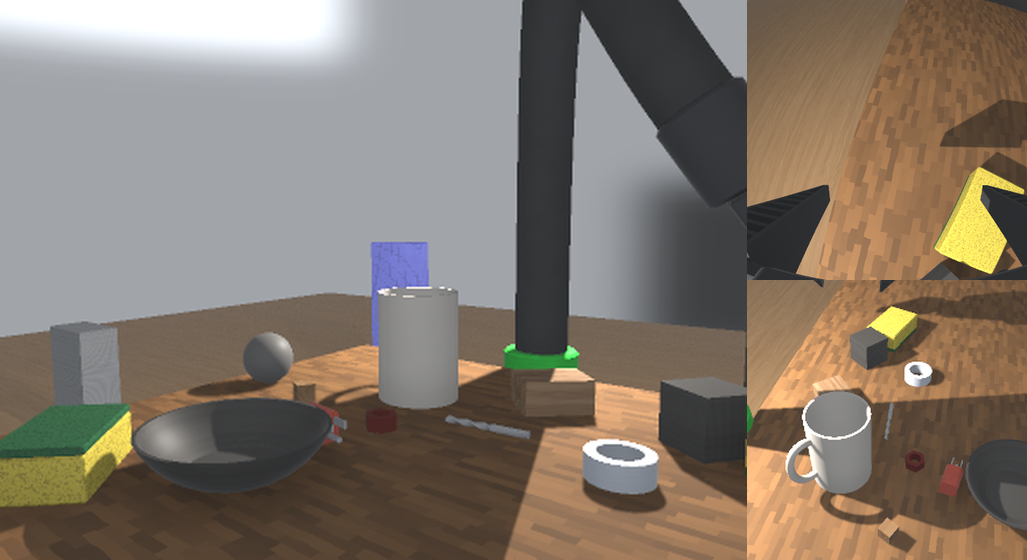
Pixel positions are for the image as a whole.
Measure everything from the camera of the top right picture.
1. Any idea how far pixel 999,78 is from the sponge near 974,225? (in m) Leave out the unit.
0.252
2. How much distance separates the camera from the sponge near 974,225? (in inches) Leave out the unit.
6.3
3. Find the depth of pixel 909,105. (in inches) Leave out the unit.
10.6
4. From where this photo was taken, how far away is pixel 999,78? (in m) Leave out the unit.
0.282
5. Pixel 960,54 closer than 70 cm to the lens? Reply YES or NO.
YES
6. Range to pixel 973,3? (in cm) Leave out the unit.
41.4
